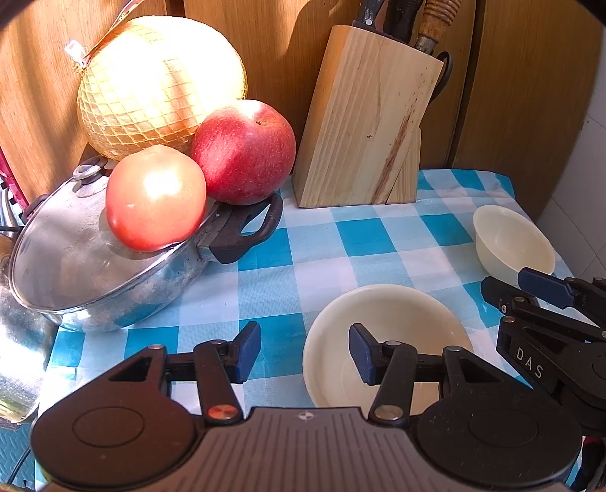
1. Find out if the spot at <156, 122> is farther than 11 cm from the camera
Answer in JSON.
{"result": true}
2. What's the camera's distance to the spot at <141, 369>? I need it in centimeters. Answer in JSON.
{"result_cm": 7.9}
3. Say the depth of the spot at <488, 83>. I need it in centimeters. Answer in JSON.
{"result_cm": 29.0}
